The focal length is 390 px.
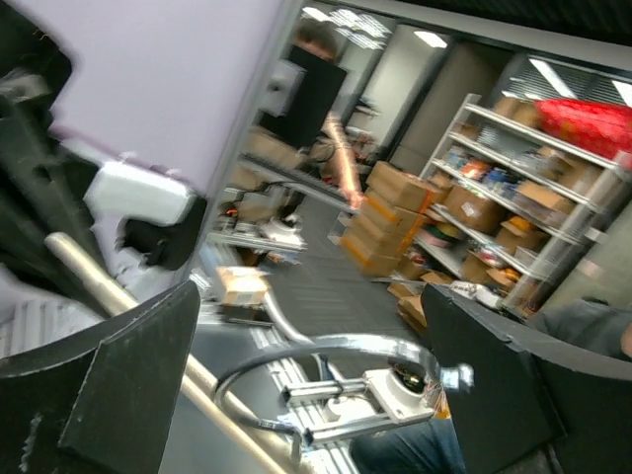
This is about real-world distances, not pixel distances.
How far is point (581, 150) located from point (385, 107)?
273.4 cm

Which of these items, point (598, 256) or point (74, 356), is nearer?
point (74, 356)

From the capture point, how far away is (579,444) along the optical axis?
0.065 m

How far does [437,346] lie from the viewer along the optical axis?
13.2 cm

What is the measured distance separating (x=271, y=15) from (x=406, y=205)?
3.207 meters

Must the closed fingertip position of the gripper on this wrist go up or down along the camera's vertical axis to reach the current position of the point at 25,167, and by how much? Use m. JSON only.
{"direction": "up", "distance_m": 0.055}

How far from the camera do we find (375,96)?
536.7 cm

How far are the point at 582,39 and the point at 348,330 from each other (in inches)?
132.12

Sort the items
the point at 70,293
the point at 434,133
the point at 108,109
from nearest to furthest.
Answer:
1. the point at 70,293
2. the point at 108,109
3. the point at 434,133

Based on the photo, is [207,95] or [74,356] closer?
[74,356]

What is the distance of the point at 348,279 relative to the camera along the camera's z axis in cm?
367.7

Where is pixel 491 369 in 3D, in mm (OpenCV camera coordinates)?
(42, 31, 93)

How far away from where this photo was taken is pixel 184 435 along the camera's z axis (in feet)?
2.266

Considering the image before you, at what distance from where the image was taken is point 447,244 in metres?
4.082

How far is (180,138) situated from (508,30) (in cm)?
440.8

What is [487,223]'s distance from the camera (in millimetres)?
3709

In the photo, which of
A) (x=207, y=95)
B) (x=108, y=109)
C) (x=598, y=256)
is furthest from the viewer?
(x=598, y=256)

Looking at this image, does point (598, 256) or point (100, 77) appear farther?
point (598, 256)

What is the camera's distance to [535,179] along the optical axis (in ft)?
10.647

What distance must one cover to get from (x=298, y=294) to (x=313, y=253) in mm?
886

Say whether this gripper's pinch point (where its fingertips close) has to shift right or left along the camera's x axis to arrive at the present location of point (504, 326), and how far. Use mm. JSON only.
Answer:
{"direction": "right", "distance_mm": 49}

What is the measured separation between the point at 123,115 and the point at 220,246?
0.719 meters

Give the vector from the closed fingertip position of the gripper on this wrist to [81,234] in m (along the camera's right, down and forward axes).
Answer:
(-0.121, -0.022, 0.050)

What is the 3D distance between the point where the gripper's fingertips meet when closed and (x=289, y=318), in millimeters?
2609

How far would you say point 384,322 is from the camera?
326.6 centimetres

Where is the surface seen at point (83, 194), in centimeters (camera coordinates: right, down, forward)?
(-15.2, -3.0, 24.7)

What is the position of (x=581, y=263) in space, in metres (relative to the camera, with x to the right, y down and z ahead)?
(2.320, 0.199, 3.352)
